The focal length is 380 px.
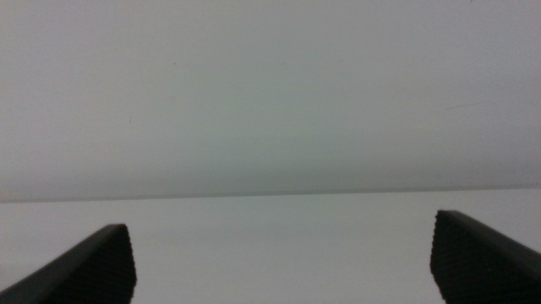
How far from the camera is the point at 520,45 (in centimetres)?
59.9

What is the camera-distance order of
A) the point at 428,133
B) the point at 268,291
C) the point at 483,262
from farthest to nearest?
the point at 428,133, the point at 268,291, the point at 483,262

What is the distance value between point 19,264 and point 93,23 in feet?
1.164

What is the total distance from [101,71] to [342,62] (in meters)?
0.381

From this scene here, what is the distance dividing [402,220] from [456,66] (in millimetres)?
273

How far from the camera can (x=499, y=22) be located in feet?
1.926

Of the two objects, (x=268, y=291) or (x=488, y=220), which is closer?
(x=268, y=291)

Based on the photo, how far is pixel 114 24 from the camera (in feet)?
1.907

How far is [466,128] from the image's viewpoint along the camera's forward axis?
64.6 cm

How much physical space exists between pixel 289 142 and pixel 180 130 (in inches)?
7.30

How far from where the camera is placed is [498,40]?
0.597 meters

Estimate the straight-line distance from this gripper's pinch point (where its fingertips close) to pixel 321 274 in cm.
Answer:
32.2

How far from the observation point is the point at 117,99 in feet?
2.042

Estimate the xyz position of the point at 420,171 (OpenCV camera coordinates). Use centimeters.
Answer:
(27.3, 3.2, 67.3)

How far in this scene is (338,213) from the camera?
540mm

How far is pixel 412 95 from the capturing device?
2.054 feet

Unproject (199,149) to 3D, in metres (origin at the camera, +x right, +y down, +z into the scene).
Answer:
(-0.113, -0.007, 0.654)

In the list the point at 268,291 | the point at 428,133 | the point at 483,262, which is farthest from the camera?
the point at 428,133

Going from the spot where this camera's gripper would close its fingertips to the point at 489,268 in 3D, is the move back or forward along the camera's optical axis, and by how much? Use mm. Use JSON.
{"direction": "back", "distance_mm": 28}

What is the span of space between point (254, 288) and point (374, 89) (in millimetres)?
380

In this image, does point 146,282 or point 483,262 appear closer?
point 483,262

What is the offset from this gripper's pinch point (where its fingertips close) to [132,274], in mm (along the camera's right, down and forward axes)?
(-49, 6, 1)

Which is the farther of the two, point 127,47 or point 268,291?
point 127,47

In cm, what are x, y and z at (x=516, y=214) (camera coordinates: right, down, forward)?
(34.9, 8.5, 53.3)

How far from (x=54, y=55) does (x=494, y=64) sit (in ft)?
2.267

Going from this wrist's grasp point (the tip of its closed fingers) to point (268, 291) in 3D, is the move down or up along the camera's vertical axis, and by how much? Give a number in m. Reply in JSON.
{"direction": "down", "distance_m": 0.111}

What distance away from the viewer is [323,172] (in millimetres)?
672
